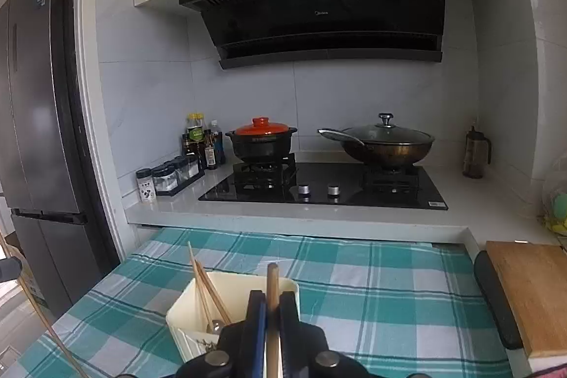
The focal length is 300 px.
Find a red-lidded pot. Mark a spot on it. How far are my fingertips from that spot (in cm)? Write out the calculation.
Where the fingertips would meet: pixel (272, 301), depth: about 12.9 cm
Red-lidded pot: pixel (261, 138), depth: about 95.1 cm
Ahead = object depth - fingertip depth = 95.1 - 12.9 = 82.2 cm
Right of the fingertips: about -2.8 cm
Down from the fingertips: about -29.7 cm
Straight-line distance = sqrt(ahead^2 + right^2 + down^2) = sqrt(82.2^2 + (-2.8)^2 + (-29.7)^2) = 87.4 cm
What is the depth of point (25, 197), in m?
1.079
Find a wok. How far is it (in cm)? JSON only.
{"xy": [389, 140], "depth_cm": 80.1}
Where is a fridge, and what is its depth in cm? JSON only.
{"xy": [31, 101], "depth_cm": 82.3}
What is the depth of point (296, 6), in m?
0.859
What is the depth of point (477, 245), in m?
0.553
